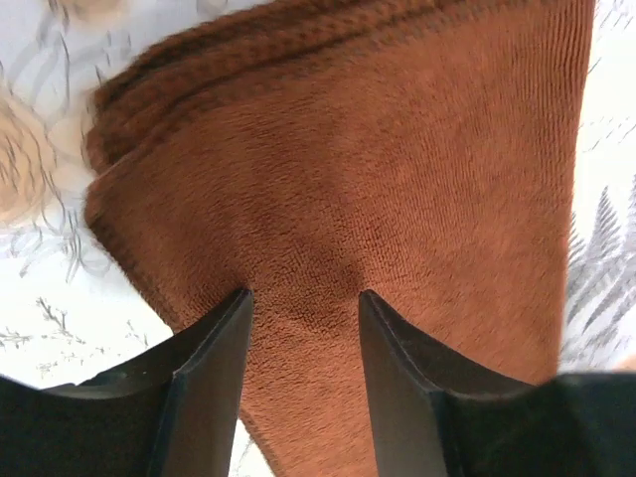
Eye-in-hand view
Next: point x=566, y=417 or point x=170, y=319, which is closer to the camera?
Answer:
point x=566, y=417
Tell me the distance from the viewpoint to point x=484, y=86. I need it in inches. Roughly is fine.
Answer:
6 inches
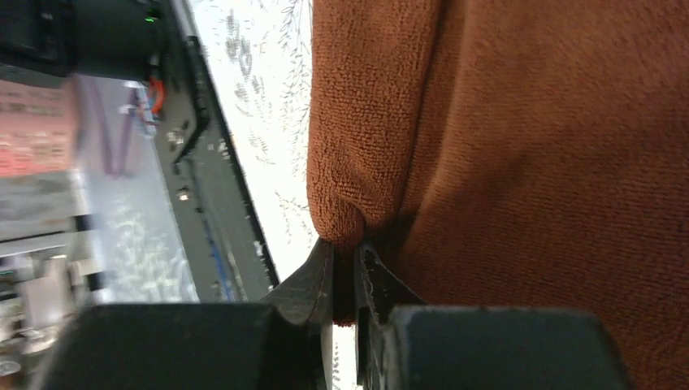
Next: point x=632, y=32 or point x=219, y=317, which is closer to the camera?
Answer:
point x=219, y=317
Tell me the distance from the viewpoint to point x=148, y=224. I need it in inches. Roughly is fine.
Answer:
15 inches
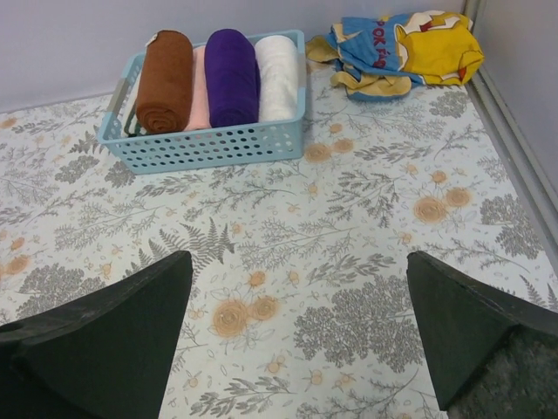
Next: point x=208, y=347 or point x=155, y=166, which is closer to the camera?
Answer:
point x=208, y=347
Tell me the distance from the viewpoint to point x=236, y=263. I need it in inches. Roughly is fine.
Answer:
19 inches
